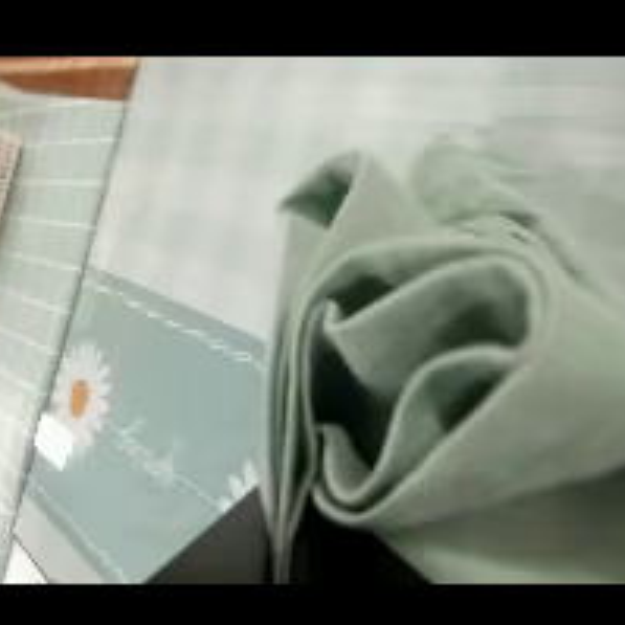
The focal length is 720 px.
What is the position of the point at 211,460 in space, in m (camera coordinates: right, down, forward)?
(-0.080, 0.118, 0.567)

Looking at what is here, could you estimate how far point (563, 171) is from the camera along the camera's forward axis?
39.6 centimetres

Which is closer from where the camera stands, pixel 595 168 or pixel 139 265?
pixel 595 168

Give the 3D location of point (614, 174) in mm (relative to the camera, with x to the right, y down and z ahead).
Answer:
(151, -69, 377)

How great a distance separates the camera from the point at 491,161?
1.397ft

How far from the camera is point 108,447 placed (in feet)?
2.245

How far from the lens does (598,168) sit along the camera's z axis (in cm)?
38.4

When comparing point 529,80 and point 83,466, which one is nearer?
point 529,80

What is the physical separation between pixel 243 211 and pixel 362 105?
134 millimetres

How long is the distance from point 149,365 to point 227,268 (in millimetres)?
134

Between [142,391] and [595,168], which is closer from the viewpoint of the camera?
[595,168]

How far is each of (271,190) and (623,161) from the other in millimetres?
271

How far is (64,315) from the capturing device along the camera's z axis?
31.68 inches

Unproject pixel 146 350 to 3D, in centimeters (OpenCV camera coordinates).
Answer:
(-15.6, 3.5, 66.9)

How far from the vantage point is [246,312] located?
0.567 metres

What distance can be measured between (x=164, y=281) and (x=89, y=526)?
9.94 inches

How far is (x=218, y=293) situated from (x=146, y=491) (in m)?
0.190

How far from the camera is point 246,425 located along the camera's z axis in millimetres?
543

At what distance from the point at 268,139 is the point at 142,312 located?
8.38 inches

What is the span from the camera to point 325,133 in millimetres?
537

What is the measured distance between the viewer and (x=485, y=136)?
1.428ft
